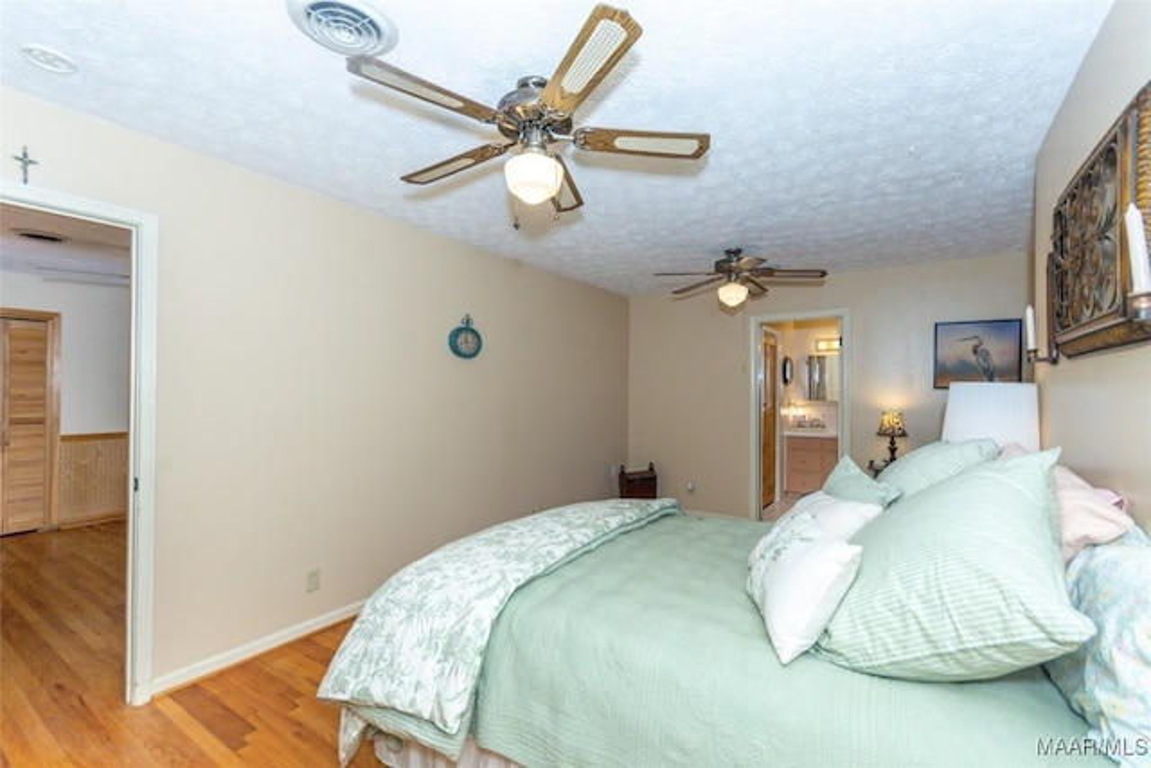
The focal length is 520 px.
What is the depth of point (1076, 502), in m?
1.29
